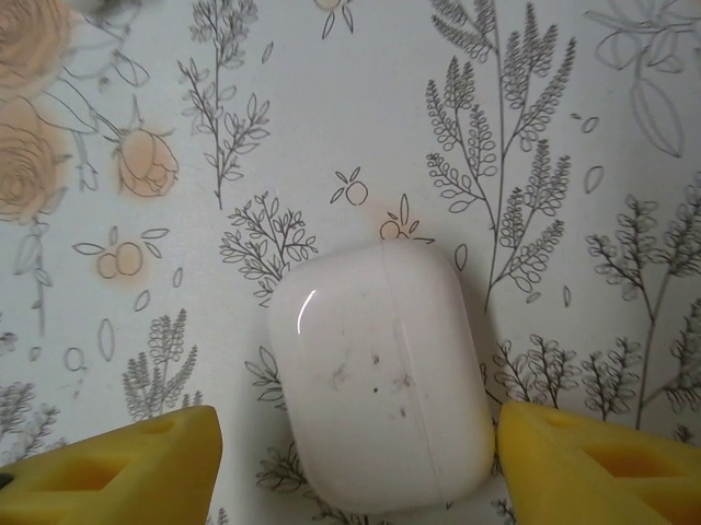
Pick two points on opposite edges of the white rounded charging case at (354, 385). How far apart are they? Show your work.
Physical size ≈ 4.4 cm
Edge pixels: (285, 402), (476, 357)
Size in pixels = √((476 - 285)² + (402 - 357)²) = 196 px
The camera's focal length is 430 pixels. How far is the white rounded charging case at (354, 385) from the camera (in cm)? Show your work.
Depth = focal length × physical size / size in pixels = 430 × 4.4 / 196 = 9.7 cm
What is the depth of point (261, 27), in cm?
11.1
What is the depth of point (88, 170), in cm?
11.6
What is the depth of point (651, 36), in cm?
10.2
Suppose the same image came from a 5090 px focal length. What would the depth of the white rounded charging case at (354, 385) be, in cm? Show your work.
Depth = focal length × physical size / size in pixels = 5090 × 4.4 / 196 = 114.3 cm
